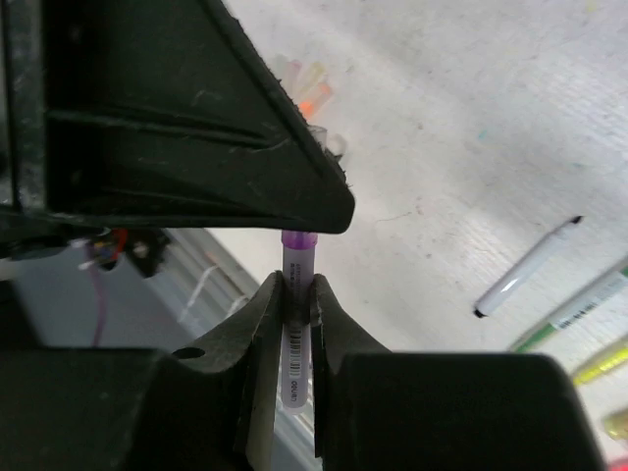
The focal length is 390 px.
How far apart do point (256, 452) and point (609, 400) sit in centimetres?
25.5

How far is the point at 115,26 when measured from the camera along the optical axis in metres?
0.084

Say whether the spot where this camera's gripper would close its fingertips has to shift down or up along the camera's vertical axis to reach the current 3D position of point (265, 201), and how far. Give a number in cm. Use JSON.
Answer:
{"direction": "up", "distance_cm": 2.8}

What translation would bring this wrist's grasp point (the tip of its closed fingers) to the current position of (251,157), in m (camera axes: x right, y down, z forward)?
(-0.010, -0.039, -0.048)

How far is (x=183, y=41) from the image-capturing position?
88 mm

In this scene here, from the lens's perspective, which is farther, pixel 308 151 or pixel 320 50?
pixel 320 50

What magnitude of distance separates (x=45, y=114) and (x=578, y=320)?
10.96 inches

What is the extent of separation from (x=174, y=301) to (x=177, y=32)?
0.413m

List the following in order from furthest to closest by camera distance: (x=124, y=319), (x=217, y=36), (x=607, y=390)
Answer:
(x=124, y=319), (x=607, y=390), (x=217, y=36)

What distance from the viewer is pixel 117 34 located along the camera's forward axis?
8.5 centimetres

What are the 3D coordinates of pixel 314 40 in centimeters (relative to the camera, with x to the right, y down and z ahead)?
(0.0, -15.0, 28.5)

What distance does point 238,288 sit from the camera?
0.396 meters

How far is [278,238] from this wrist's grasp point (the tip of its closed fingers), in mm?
201

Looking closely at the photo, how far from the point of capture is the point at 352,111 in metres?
0.282

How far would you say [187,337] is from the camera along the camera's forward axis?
460mm

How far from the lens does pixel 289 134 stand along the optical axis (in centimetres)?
10.2

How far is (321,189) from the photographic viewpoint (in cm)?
11.0

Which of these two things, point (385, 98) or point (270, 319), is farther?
point (385, 98)

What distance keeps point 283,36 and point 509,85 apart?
6.77 inches

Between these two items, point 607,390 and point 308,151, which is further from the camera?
point 607,390

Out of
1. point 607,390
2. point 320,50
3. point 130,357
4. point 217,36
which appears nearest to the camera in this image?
point 130,357

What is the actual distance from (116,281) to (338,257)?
1.165 feet

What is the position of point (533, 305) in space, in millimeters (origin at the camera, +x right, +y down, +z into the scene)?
(141, 42, 246)

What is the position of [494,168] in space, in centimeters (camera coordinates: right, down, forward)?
(11.3, -4.6, 24.0)

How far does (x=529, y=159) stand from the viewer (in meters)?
0.229

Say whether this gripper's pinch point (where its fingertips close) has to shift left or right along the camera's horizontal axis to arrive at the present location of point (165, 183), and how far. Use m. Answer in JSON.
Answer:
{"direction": "left", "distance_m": 0.033}

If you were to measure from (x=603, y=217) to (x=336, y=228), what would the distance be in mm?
186
